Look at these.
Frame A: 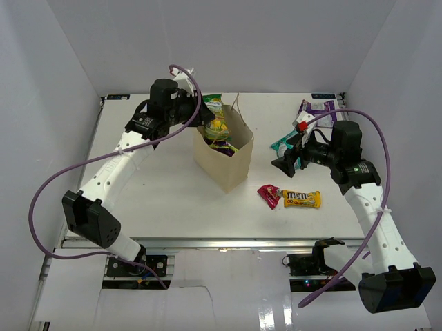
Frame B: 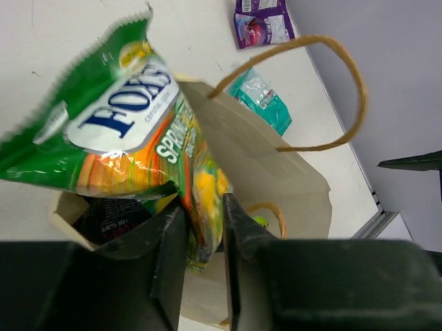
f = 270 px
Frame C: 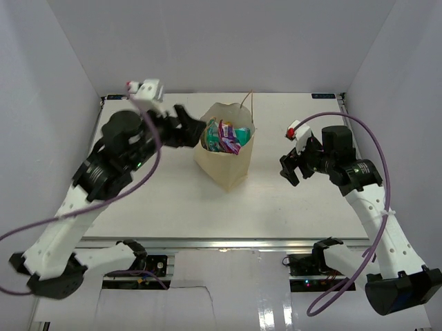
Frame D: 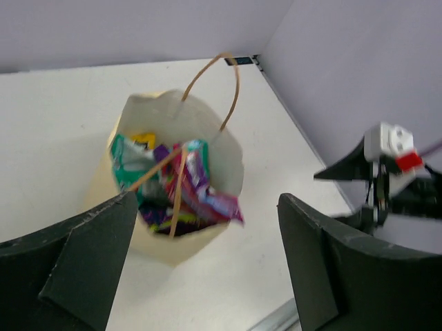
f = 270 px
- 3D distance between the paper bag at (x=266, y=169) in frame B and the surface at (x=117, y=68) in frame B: 7 inches.
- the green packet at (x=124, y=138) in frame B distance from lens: 5 inches.
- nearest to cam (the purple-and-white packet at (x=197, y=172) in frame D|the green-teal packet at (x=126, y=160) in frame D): The purple-and-white packet.
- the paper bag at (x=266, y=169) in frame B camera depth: 11 inches.
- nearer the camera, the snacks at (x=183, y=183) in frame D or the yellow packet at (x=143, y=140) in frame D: The snacks.
